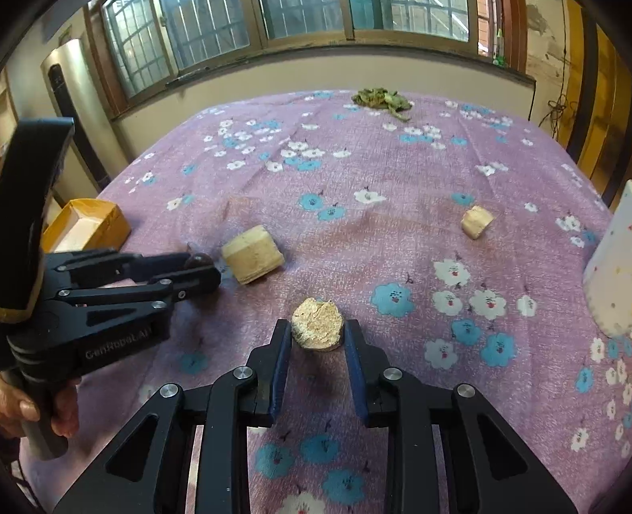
[request] How far away does point column 263, row 321 sit from the point where this was shot?
[a] 145 millimetres
[b] 294 millimetres
[c] 1204 millimetres
[d] 595 millimetres
[reply] a
[request] Checking: how far is the pale fruit chunk @ column 316, row 323 from point column 458, row 370?
[a] 43 millimetres
[b] 85 millimetres
[reply] b
[request] How far away from the viewer does the pale fruit chunk @ column 316, row 323 sit?
[a] 120 millimetres
[b] 63 millimetres
[reply] a
[request] Estimate depth: point column 261, row 67.
[a] 1529 millimetres
[b] 2483 millimetres
[c] 942 millimetres
[reply] c
[request] What's the distance from my viewpoint to point column 231, row 294?
[a] 247 millimetres
[b] 161 millimetres
[reply] b
[request] quick check: point column 144, row 336 or point column 286, row 415 closer to cam?
[a] point column 144, row 336
[b] point column 286, row 415
[reply] a
[request] Is the distance from the camera to point column 217, row 418 smaller than the distance from the camera to point column 458, row 370?
[a] Yes
[b] No
[reply] a
